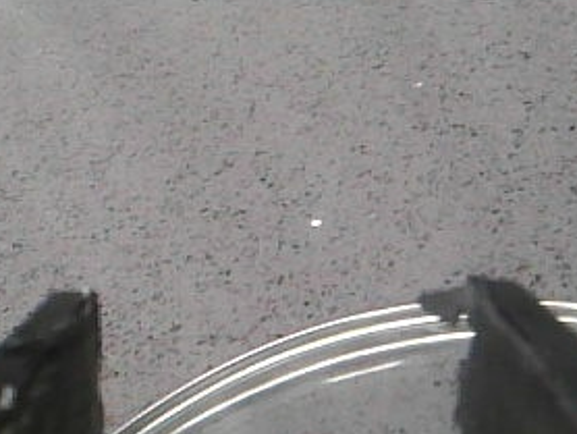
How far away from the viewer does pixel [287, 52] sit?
432 millimeters
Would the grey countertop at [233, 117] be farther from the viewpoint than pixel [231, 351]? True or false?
true
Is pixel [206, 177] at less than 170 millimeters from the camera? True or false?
false
